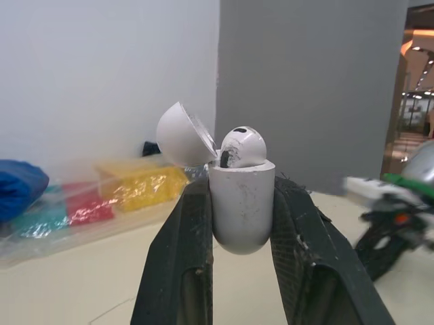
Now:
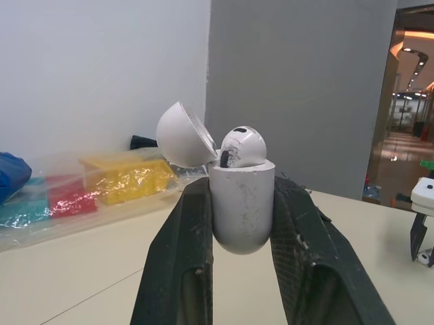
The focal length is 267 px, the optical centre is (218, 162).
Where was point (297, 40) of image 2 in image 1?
[307, 42]
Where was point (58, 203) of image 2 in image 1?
[77, 212]
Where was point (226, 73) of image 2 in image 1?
[235, 77]
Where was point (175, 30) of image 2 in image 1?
[185, 36]
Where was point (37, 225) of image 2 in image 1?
[57, 234]
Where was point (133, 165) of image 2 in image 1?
[148, 172]
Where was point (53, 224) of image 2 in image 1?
[73, 233]
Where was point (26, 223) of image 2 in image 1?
[47, 233]
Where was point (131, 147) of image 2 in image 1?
[143, 154]
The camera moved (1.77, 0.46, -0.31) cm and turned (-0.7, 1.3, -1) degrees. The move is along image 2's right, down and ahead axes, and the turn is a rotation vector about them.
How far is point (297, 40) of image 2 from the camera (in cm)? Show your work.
Same point in image 1: (307, 42)
Lens distortion: small
Without the rotation = (307, 42) rotated by (0.7, -1.3, 1) degrees = (303, 40)
Shift in x = 303 - 297 = 6 px, too small to triangulate
Estimated depth ≈ 83.0 cm
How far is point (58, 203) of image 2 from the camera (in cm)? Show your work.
Same point in image 1: (77, 212)
Lens distortion: small
Without the rotation = (77, 212) rotated by (0.7, -1.3, 1) degrees = (69, 207)
Shift in x = 69 - 58 = 11 px
Pixels from centre = 69 - 218 = -149 px
Depth = (focal length · move right - pixels from centre · move ahead) / shift = (267 · 1.77 - (-149) · (-0.31)) / 11 = (472.59 - 46.19) / 11 = 426.4 / 11 = 38.8 cm
